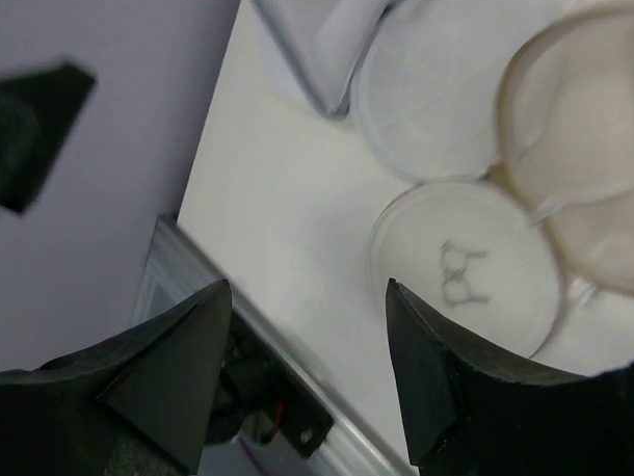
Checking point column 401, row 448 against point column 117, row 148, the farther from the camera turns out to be point column 117, row 148.
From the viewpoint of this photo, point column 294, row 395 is 454 mm away.
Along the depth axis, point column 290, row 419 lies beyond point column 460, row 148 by 152 mm.
